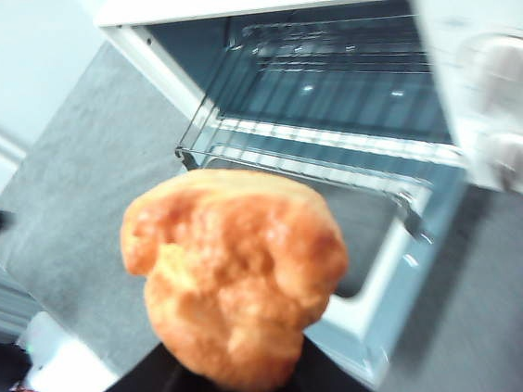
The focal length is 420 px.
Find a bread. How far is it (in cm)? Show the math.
Position in the image: (239, 249)
Opposite edges: (125, 213), (320, 316)
Span in the image = √((320 - 125)² + (316 - 213)²) = 221 px
Physical span ≈ 4.4 cm
Depth = focal length × physical span / span in the image = 420 × 4.4 / 221 = 8.4 cm
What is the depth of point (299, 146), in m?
0.41
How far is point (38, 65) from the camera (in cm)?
140.4
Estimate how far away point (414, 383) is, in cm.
29.5
